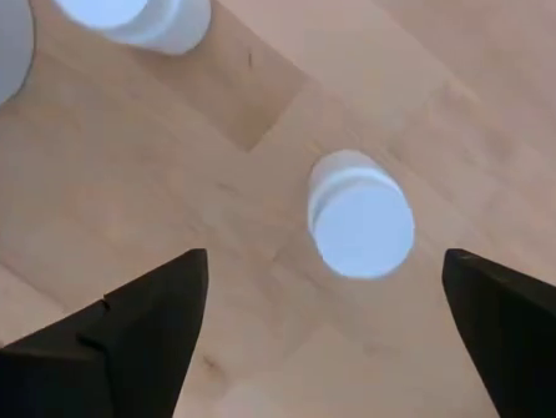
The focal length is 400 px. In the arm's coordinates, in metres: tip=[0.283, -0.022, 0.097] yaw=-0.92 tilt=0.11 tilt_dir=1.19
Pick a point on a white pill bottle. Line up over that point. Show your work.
White pill bottle: pixel (358, 225)
Spot straight below the gripper: (319, 223)
Gap right in the picture: about 0.014 m
Gap up in the picture: about 0.000 m
Picture right, in the arm's axes = (cos(yaw), sin(yaw)) = (cos(-0.92), sin(-0.92)) = (0.606, -0.796)
Picture up, in the arm's axes = (-sin(yaw), cos(yaw)) = (0.796, 0.606)
Move = gap right * picture right + gap up * picture up = 0.014 * (0.606, -0.796) + 0.000 * (0.796, 0.606) = (0.008, -0.011) m
Target = tip + move = (0.283, -0.022) + (0.008, -0.011) = (0.291, -0.033) m
Length of the move = sqrt(0.008^2 + (-0.011)^2) = 0.014 m
Lined up before moving (within 0.02 m)? 0.014 < 0.02, so yes
